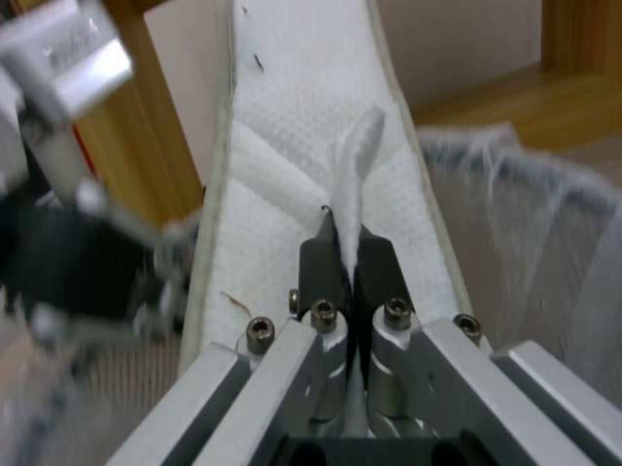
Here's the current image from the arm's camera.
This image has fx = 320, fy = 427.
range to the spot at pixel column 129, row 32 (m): 0.820
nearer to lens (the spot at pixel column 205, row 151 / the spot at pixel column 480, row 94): spot at pixel column 480, row 94
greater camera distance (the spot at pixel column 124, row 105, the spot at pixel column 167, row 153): spot at pixel column 167, row 153
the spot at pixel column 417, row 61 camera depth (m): 1.135
